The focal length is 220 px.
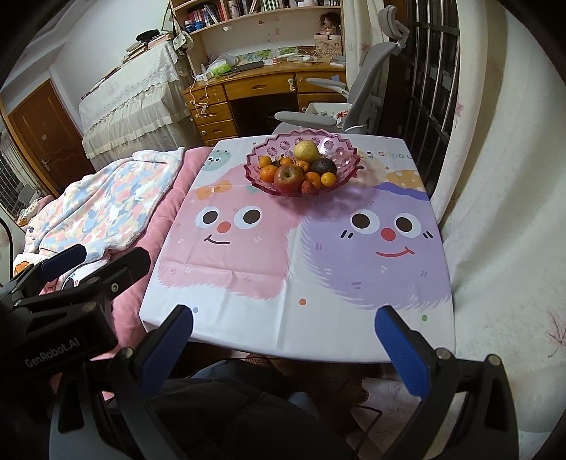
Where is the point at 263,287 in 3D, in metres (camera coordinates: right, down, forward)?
(-0.038, 0.082, 0.401)

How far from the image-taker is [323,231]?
1.464ft

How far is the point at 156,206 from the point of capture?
0.779m

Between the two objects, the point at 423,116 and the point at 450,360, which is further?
the point at 423,116

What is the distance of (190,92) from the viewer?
1.175 m

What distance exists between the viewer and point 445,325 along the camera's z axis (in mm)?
298

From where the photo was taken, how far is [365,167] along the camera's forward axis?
536 mm

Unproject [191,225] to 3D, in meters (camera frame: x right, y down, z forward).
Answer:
(-0.236, -0.047, 0.517)

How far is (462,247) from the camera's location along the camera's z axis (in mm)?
289

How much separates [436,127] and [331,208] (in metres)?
0.545

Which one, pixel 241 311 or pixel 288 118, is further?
pixel 288 118

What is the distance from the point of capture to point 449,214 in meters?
0.392

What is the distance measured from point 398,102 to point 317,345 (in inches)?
45.53

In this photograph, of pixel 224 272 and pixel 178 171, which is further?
pixel 178 171

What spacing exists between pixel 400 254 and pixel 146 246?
78.8 centimetres

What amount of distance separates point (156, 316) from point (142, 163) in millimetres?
1015

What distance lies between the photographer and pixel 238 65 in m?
1.326

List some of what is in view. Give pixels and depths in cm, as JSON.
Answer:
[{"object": "pink bed", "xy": [166, 208], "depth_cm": 76.8}, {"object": "bowl", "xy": [251, 170], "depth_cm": 49.6}, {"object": "apple", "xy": [289, 178], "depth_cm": 43.4}]
